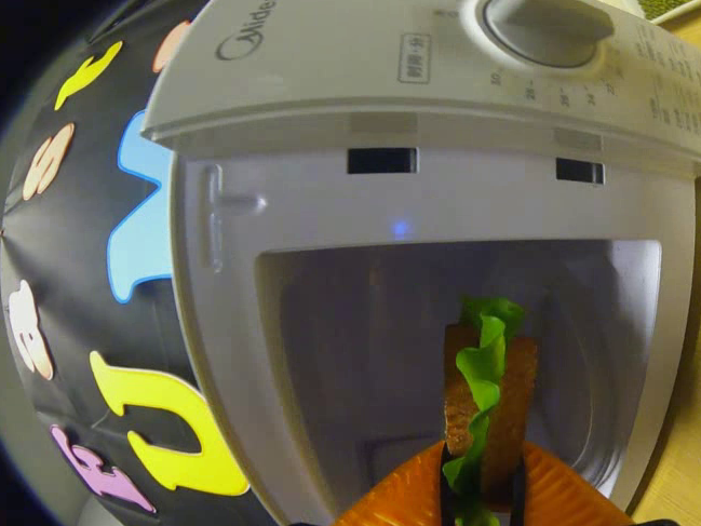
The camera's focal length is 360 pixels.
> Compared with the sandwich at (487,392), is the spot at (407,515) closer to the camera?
yes
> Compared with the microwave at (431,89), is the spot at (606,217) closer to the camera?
no
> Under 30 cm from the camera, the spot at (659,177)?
yes
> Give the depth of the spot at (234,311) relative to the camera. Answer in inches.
4.3
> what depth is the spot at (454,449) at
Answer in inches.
3.9
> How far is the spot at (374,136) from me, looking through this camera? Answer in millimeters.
97
